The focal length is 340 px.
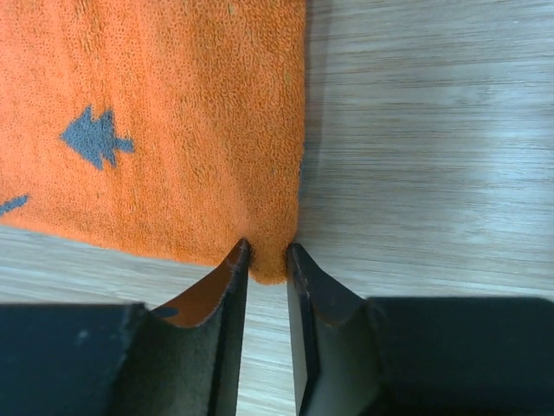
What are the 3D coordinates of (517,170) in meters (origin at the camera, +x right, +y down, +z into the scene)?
(0.080, -0.013, 0.113)

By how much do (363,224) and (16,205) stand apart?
169 millimetres

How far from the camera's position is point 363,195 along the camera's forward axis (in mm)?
133

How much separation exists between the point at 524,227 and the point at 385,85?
0.232 ft

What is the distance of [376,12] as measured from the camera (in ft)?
0.349

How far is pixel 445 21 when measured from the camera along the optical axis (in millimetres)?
102

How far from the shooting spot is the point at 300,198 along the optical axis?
0.141 m

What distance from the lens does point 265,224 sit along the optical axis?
0.454 feet

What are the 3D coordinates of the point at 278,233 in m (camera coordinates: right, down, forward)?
(0.000, 0.010, 0.140)

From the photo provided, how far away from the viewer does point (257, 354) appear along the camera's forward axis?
188 mm

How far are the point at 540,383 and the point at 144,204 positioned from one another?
0.144 metres

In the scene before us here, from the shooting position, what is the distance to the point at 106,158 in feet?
0.468

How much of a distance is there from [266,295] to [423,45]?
0.406ft

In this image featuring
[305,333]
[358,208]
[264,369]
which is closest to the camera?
[305,333]

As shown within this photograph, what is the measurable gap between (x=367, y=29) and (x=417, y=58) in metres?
0.019

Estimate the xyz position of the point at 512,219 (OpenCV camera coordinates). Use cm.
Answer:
(8.4, 0.3, 12.0)

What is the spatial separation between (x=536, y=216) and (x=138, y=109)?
150 millimetres

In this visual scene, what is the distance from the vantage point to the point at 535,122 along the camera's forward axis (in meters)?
0.106

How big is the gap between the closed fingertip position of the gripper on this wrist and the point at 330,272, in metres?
0.028

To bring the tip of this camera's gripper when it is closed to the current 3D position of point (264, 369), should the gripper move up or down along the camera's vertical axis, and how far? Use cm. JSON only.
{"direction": "down", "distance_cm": 7.2}

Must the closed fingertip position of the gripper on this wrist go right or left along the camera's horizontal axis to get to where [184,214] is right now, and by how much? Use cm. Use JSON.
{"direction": "left", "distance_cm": 3.6}

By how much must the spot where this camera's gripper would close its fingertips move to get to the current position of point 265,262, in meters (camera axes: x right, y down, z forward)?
(-0.002, 0.004, -0.002)

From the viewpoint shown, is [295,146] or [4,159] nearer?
[295,146]

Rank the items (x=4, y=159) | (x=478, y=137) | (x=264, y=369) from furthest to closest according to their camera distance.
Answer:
1. (x=264, y=369)
2. (x=4, y=159)
3. (x=478, y=137)

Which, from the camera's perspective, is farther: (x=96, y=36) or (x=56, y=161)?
(x=56, y=161)

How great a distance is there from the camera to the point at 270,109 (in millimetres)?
121
